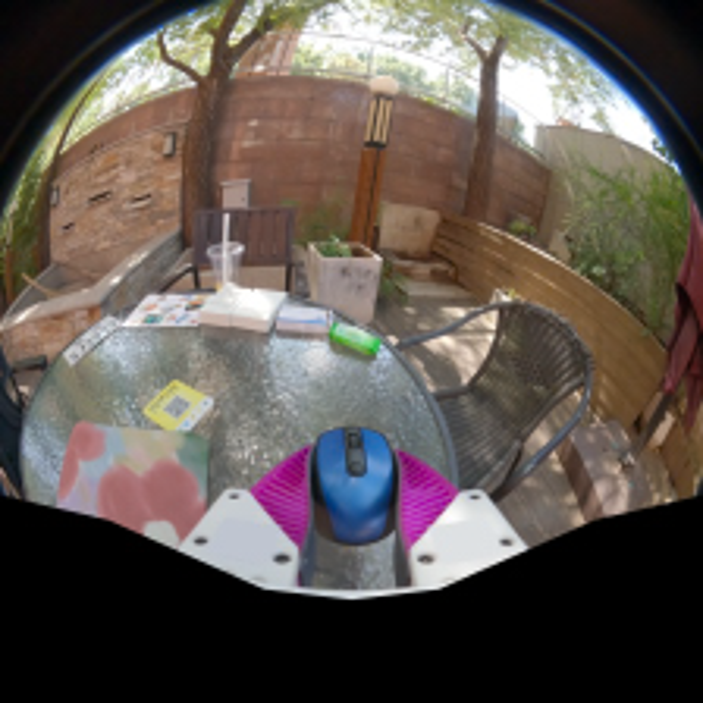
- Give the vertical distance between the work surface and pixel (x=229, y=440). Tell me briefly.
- Its height is 0.0 cm.
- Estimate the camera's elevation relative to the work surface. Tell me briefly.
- The camera is at 28.0 cm.
